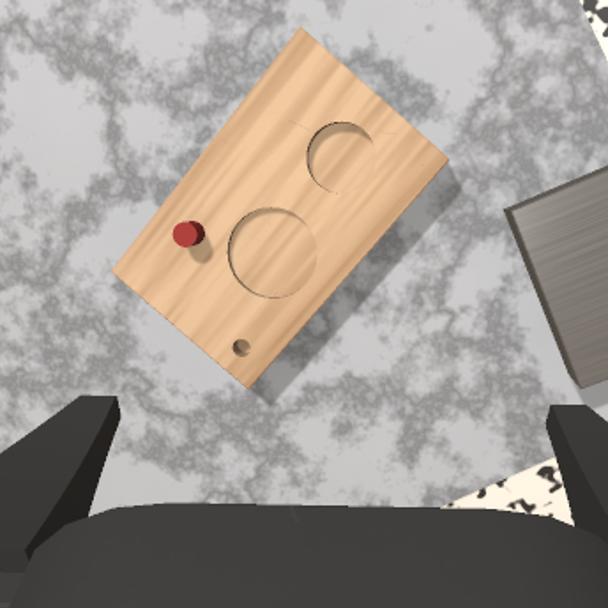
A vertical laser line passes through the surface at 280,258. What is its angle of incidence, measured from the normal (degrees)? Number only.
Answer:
0
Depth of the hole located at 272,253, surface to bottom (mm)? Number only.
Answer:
3
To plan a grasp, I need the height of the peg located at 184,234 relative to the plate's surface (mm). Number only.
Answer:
10
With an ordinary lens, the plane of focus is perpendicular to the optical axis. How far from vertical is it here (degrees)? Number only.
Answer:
77
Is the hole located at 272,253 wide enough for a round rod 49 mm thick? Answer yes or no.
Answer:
No
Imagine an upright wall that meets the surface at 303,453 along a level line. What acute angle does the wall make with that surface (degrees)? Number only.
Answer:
90
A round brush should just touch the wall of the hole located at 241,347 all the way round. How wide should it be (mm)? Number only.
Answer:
7
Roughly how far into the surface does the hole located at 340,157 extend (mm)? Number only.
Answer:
5
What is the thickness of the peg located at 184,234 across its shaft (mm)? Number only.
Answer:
9
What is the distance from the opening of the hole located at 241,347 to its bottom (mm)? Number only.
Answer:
7
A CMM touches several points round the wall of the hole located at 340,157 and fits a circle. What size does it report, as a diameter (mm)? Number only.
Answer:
25
